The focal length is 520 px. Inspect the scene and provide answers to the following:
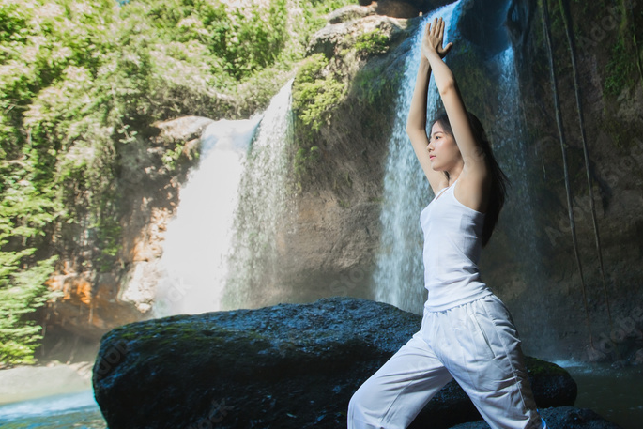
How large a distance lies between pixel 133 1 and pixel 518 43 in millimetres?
18800

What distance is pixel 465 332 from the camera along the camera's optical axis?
176 centimetres

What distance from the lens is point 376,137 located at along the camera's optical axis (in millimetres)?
11771

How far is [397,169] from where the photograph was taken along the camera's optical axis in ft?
36.3

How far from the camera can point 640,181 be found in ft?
25.5

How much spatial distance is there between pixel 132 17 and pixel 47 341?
11062 millimetres

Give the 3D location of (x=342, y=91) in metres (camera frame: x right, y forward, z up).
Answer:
(0.52, 12.33, 2.98)

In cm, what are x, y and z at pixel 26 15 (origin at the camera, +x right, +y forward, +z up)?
(-989, 1820, 677)

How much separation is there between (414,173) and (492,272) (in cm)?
279

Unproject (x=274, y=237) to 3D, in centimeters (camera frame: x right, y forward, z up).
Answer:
(-121, 1413, -60)

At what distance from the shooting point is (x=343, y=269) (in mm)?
13226

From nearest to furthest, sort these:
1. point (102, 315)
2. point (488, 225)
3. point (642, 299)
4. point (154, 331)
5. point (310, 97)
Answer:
point (488, 225) < point (154, 331) < point (642, 299) < point (310, 97) < point (102, 315)

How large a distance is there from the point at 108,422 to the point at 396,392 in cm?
267

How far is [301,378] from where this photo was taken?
3989 millimetres

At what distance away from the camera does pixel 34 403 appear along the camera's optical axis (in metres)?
11.5

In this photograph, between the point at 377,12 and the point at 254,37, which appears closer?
the point at 377,12

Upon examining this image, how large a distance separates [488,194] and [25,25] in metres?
20.4

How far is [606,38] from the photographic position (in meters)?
7.01

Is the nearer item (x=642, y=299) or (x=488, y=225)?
(x=488, y=225)

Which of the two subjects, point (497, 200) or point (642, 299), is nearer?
point (497, 200)

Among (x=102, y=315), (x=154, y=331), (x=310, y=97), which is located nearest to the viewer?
(x=154, y=331)

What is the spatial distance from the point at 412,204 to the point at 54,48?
13916mm

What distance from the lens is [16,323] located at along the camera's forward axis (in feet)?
50.8
